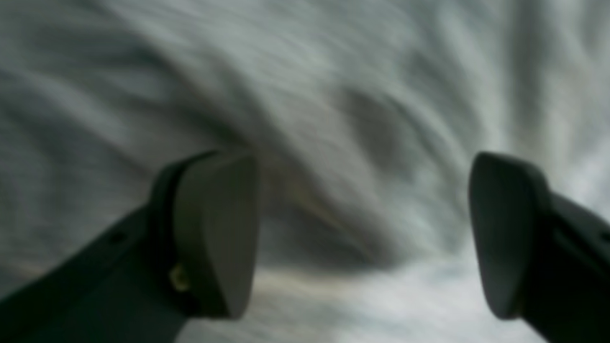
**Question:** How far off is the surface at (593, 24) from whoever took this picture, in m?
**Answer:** 0.132 m

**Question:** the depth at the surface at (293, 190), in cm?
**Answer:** 14.5 cm

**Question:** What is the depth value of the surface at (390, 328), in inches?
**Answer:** 5.9 in

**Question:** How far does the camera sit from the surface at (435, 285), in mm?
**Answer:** 147 mm

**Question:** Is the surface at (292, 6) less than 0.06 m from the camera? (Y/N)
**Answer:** N

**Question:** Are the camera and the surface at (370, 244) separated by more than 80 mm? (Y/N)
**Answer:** Y

